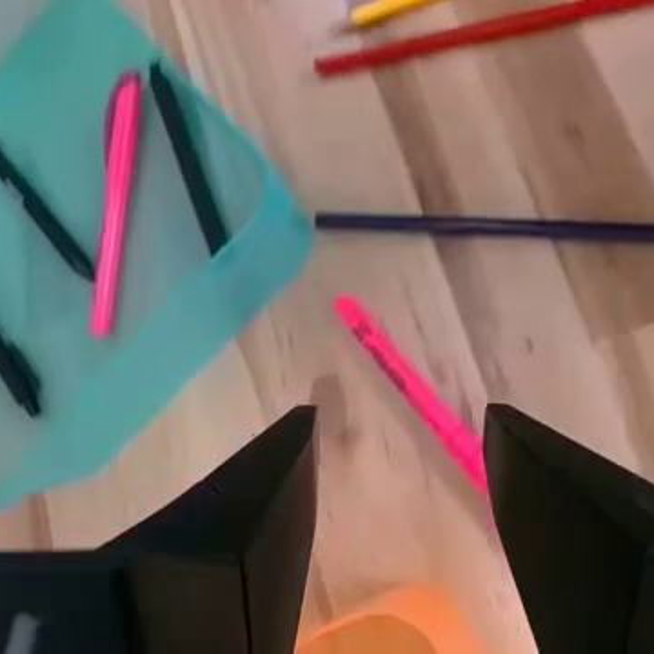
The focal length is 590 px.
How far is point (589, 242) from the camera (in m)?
0.232
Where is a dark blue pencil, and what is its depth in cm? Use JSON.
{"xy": [444, 226], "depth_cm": 25.0}
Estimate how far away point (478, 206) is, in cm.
24.8
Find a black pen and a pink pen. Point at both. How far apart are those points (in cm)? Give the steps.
Black pen: pixel (4, 355), depth: about 30.3 cm
Pink pen: pixel (120, 138), depth: about 29.7 cm
Offset in the image plane: about 12.7 cm
Depth offset = 30.3 - 29.7 = 0.6 cm
Distance = sqrt(offset in the image plane^2 + depth offset^2) = sqrt(12.7^2 + 0.6^2) = 12.7 cm
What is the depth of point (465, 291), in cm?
24.4
